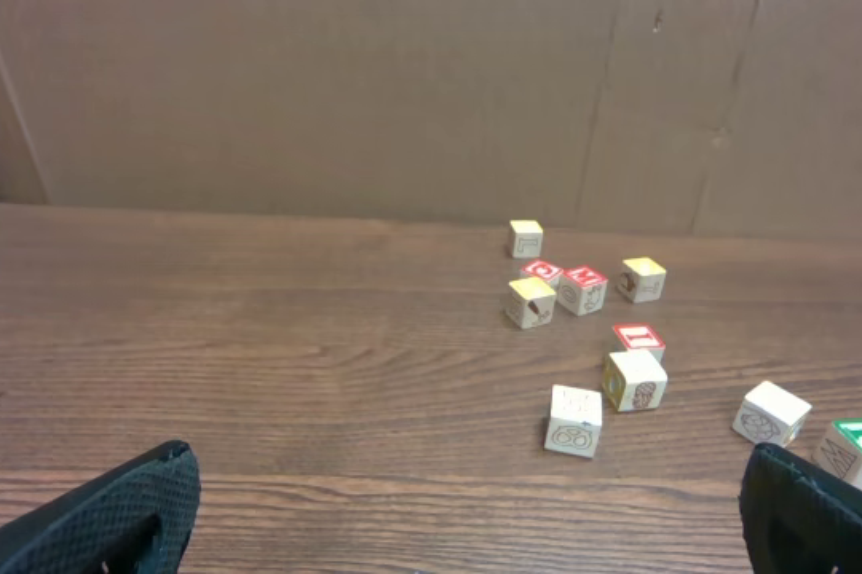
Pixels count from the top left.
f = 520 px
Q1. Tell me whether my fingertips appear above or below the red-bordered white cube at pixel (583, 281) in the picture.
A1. Below

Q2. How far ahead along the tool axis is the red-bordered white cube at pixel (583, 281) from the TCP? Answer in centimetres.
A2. 33.4 centimeters

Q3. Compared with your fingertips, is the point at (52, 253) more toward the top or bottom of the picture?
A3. Top

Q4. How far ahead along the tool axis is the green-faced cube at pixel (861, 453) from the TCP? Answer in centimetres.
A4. 15.3 centimeters

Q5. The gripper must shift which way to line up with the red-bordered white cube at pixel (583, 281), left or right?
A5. Right

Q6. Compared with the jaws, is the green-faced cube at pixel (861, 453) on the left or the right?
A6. Right

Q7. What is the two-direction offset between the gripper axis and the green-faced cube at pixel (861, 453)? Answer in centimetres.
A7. Right 23.0 centimeters / down 14.3 centimeters

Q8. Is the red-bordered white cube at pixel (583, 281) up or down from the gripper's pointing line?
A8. Down

